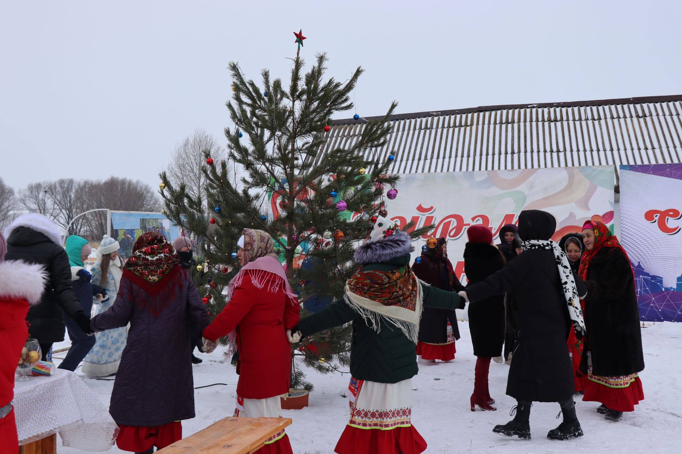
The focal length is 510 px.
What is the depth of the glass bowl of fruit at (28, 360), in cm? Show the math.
Endpoints: (34, 339), (24, 378)
Real size ~ 22.6 cm
Size in the image = sqrt((34 - 24)**2 + (378 - 339)**2) = 40 px
Depth = focal length * real size / size in the image = 510 * 22.6 / 40 = 288.1 cm
